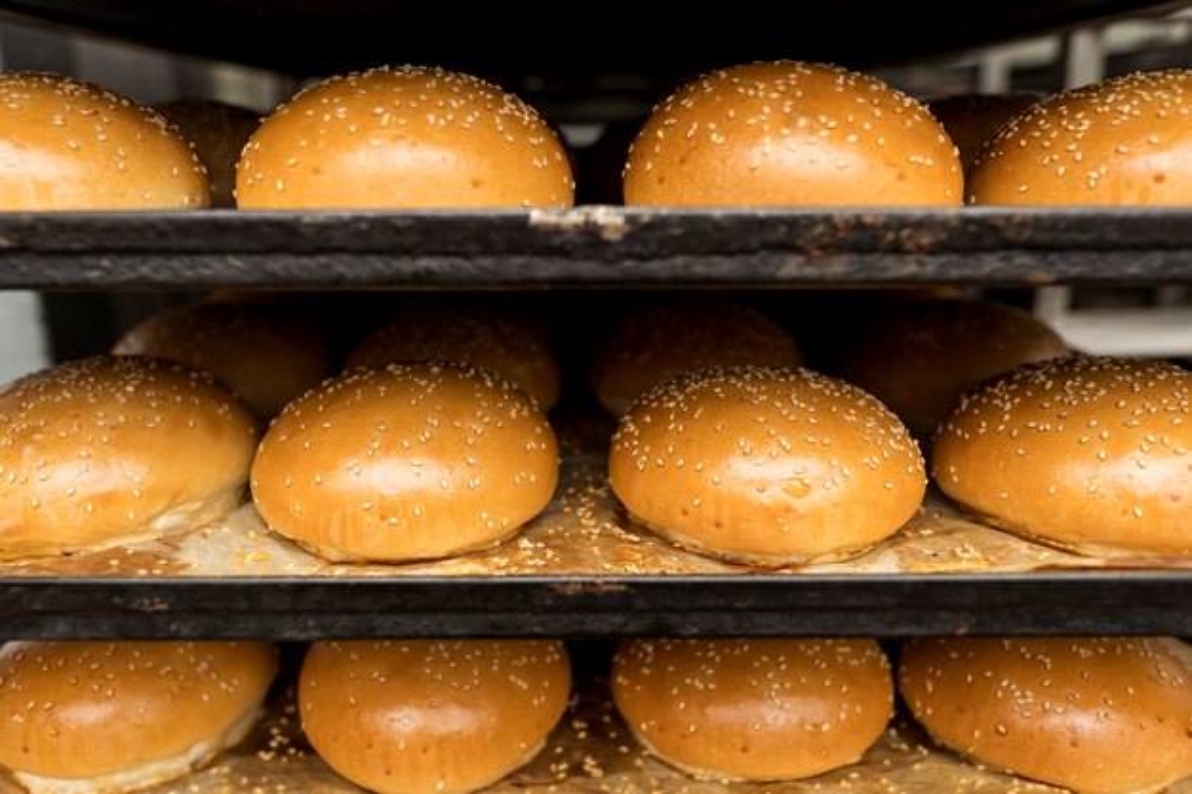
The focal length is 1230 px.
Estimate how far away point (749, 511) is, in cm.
41.2
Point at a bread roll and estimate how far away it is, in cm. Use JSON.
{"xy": [766, 467], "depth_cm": 41.6}
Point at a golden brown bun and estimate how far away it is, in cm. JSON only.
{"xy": [404, 147], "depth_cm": 39.2}
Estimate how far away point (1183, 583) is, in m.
0.386
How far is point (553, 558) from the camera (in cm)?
43.4
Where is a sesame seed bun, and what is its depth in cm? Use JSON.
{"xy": [793, 141], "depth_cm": 39.3}
